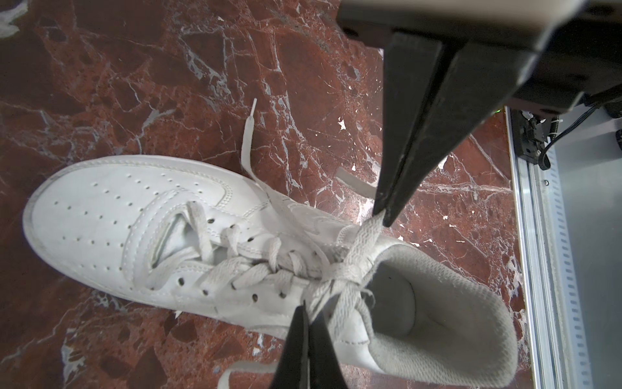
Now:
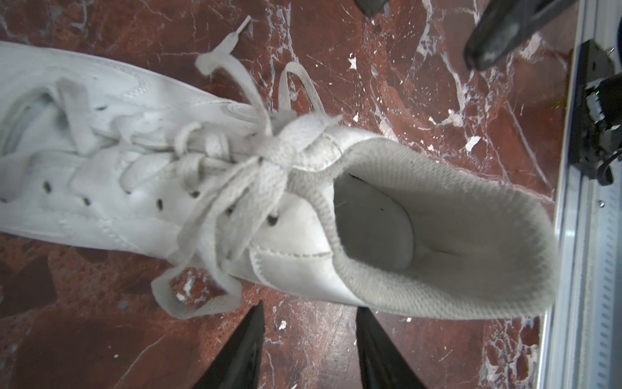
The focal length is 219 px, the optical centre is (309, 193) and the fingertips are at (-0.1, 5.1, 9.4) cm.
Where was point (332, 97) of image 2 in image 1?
[333, 156]
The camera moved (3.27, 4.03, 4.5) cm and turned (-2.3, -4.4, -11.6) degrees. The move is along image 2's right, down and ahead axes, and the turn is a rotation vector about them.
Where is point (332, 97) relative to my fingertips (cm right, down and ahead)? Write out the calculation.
Same point in image 1: (333, 156)
Lens distortion: small
Corrected for the turn = (333, 156) rotated by (2.3, 4.4, 11.6) degrees = (358, 154)
Disparity in y = 154 - 97 = 57 px
Pixels from centre = 154 - 193 = -39 px
Depth = (focal length * move down - pixels from centre * move ahead) / disparity = (219 * 4.03 - (-39) * 4.5) / 57 = (882.57 - (-175.5)) / 57 = 1058.07 / 57 = 18.6 cm
Right of the camera ≈ 1.9 cm
Down from the camera ≈ -7.7 cm
From the fingertips = (right, down, depth) - fingertips = (1.9, -7.7, 18.6) - (-0.1, 5.1, 9.4) = (2.0, -12.8, 9.2) cm
Between the fingers? no
